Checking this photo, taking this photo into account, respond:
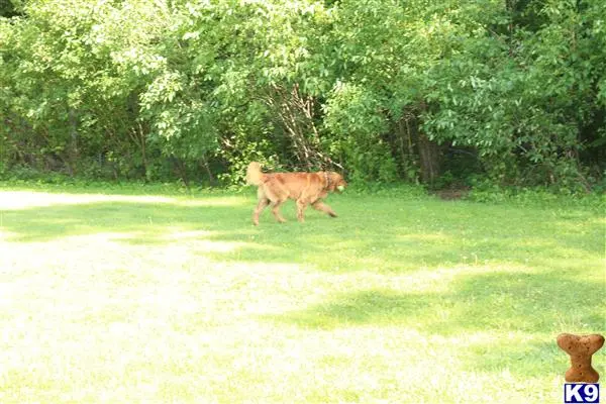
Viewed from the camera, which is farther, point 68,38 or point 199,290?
point 68,38

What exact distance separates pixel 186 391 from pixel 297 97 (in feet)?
51.1

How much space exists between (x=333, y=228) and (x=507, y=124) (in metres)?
5.26

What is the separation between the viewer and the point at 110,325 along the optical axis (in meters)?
6.04

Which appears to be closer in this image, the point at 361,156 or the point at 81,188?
the point at 361,156

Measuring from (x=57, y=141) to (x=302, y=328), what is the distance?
67.2 feet

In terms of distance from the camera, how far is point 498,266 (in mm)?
8406

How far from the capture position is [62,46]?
2227 centimetres

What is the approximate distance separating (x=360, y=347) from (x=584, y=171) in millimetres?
12091

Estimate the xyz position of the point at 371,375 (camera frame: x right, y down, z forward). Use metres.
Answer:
(0.38, 0.97, 4.64)

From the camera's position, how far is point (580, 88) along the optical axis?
14258 mm

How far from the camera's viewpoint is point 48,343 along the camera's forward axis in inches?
218

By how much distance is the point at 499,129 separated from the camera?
15.3 meters

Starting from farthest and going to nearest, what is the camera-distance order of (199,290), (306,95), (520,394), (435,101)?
(306,95) > (435,101) > (199,290) > (520,394)

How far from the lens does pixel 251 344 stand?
541 centimetres

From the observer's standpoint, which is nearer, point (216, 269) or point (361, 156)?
point (216, 269)

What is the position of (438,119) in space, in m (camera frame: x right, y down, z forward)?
(2.56, -1.55, 15.61)

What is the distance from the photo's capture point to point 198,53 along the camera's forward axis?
18.7 metres

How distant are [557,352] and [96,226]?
9.13m

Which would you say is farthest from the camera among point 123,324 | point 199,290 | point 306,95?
point 306,95

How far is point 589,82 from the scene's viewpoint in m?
14.3

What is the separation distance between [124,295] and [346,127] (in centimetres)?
1054

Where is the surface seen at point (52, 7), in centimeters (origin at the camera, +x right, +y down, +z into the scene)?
(-638, -494, 2102)
